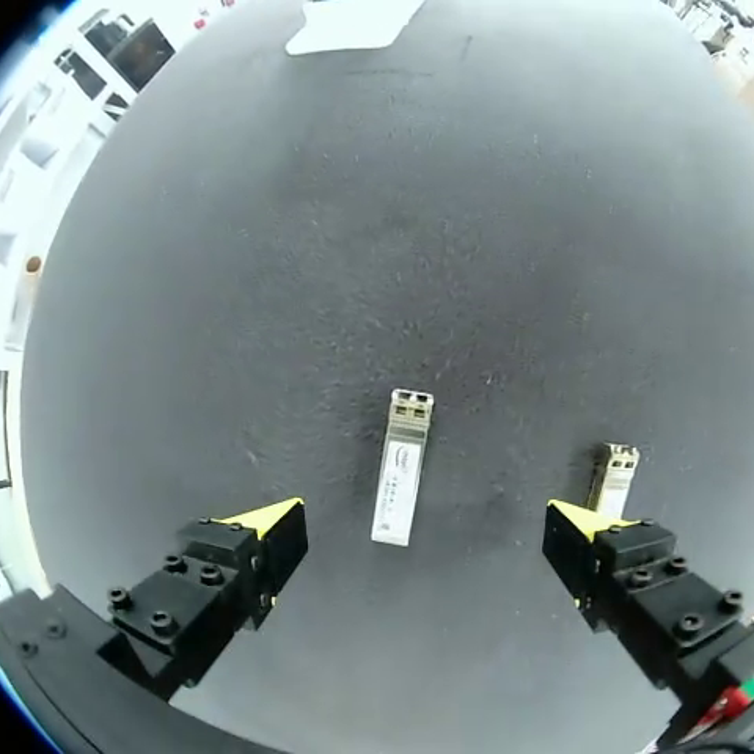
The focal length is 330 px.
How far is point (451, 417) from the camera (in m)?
0.115
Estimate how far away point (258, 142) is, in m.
0.124
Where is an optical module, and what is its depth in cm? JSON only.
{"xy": [401, 489], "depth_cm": 10.8}
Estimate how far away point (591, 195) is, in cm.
12.1
